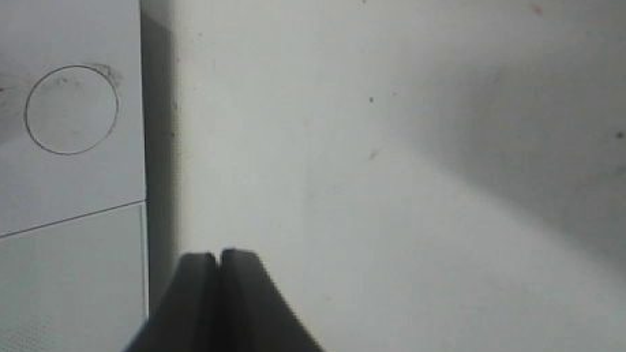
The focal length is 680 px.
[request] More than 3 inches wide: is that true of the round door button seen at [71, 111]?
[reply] no
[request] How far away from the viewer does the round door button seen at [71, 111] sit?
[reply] about 10.0 inches
